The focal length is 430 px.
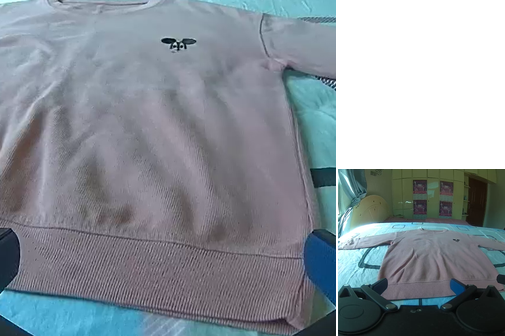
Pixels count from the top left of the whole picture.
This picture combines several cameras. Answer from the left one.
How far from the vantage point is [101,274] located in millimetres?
274

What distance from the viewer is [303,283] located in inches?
10.38

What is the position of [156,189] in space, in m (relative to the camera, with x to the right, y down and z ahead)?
(-0.009, 0.016, 0.336)

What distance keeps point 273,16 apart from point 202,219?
0.452m

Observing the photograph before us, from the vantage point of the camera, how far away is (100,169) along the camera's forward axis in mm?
353

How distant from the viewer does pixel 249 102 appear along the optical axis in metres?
0.437

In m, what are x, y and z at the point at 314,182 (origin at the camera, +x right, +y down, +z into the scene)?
(0.123, 0.013, 0.350)

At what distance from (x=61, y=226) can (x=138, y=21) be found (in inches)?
15.83

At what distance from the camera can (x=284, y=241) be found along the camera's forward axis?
0.294m

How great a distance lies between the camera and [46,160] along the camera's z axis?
1.175 feet

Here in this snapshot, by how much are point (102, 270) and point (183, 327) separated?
65 millimetres

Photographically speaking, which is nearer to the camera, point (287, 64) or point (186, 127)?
point (186, 127)

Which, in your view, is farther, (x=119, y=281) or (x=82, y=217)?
(x=82, y=217)

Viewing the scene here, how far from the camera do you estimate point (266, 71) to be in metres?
0.493

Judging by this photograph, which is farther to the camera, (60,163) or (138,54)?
(138,54)

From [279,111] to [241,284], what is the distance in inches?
8.40

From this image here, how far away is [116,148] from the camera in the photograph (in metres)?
0.375
